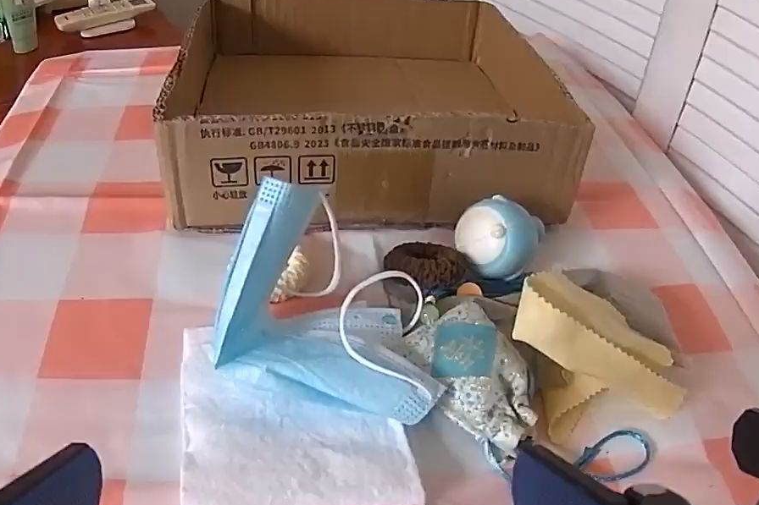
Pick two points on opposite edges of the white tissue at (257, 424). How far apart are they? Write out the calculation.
Actual size ≈ 8.4 cm
Opposite edges: (183, 430), (376, 416)
Size in pixels = √((376 − 183)² + (430 − 416)²) = 194 px
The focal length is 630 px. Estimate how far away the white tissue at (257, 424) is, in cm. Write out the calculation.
Depth = focal length × actual size / size in pixels = 630 × 8.4 / 194 = 27.3 cm
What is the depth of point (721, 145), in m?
0.46
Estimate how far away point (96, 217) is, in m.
0.38
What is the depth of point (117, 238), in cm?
36.3
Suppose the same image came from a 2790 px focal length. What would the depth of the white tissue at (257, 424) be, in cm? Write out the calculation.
Depth = focal length × actual size / size in pixels = 2790 × 8.4 / 194 = 120.8 cm
